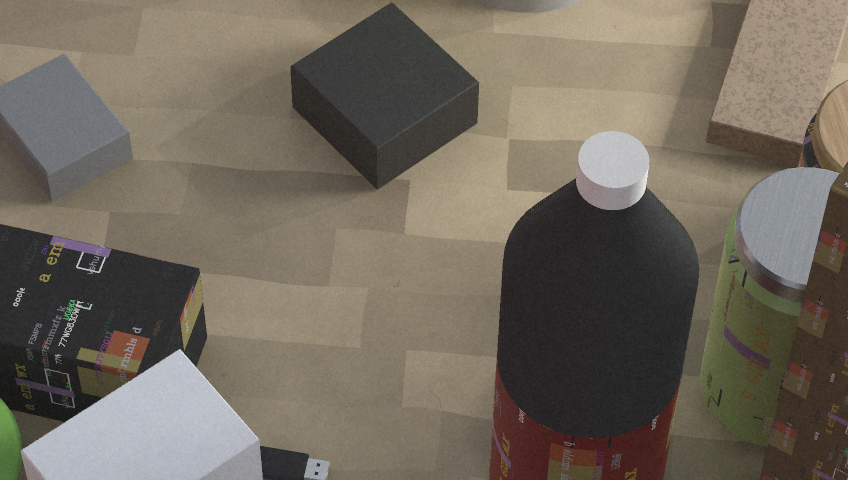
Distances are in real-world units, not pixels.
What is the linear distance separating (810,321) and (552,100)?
1.278 ft

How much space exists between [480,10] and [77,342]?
363 mm

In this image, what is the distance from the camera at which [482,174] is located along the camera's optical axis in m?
1.422

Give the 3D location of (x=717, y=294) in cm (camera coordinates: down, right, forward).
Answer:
(2.8, 15.0, 126.2)

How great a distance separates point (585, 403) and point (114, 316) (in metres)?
0.288

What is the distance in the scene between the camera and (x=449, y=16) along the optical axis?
149.0 centimetres

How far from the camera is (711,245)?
139.4 centimetres

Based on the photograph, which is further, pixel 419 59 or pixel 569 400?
pixel 419 59

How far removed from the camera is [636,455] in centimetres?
116.6

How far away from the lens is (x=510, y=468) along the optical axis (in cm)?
120.1

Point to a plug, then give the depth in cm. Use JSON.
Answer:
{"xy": [291, 465], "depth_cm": 130.1}

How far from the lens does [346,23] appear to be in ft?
4.876

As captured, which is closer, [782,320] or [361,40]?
[782,320]

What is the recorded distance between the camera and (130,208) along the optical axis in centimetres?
140.5

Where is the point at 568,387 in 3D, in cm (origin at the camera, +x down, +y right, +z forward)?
(6.6, 6.5, 110.9)

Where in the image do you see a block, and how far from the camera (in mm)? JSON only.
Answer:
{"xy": [61, 127], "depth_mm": 1404}

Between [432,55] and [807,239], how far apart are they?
11.76 inches

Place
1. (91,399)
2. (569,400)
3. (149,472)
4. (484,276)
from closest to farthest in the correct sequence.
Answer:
(569,400)
(149,472)
(91,399)
(484,276)

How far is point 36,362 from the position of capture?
127.8 centimetres
